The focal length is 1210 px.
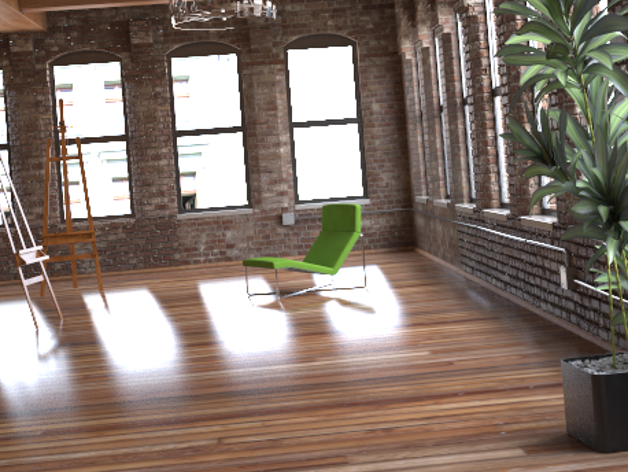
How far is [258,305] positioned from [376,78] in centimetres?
548

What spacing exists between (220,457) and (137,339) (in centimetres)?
403

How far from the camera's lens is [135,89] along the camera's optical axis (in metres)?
15.3

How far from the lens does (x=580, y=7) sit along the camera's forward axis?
15.3 feet

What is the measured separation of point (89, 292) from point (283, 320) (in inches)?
166

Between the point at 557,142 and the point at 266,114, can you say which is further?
the point at 266,114

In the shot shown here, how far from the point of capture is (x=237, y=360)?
7821 mm

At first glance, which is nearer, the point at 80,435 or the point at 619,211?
the point at 619,211

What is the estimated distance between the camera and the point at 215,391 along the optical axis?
6793 mm

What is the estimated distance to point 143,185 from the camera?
1533 cm

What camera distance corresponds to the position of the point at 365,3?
15.3 metres

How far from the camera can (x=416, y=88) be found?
14.9m

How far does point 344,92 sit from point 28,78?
3.97 m

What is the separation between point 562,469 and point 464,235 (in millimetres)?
7192

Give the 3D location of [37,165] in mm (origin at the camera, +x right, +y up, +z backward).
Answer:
(-3434, 888, -15241)

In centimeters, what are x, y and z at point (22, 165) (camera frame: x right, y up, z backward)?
(-362, 89, -1523)

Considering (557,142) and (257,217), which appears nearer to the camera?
(557,142)

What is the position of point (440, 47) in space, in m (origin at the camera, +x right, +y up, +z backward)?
(1.28, 1.91, -12.16)

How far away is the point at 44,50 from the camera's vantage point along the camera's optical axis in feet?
49.6

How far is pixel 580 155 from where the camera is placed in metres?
4.76

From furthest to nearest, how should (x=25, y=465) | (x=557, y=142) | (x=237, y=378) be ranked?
(x=237, y=378), (x=25, y=465), (x=557, y=142)

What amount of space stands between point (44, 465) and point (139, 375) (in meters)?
2.18

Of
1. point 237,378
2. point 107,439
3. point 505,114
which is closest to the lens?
point 107,439
